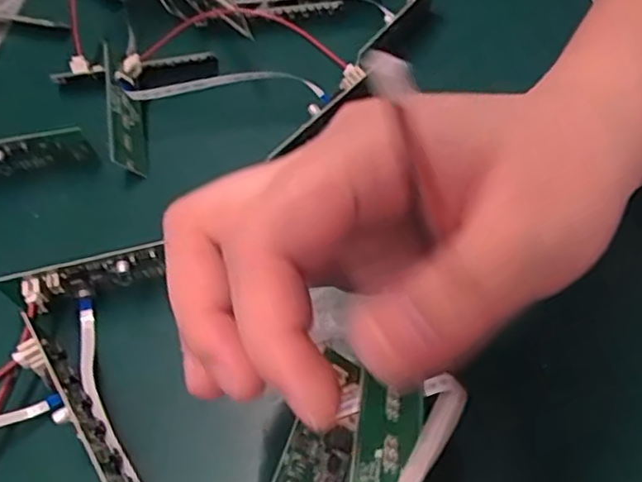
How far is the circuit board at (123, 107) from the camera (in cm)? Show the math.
Endpoints: (107, 43), (118, 166)
Actual size ≈ 6.0 cm
Apparent size = sqrt((118 - 107)^2 + (166 - 43)^2) = 123 px
Focal length ≈ 640 px
Depth = focal length * actual size / apparent size = 640 * 6.0 / 123 = 31.2 cm
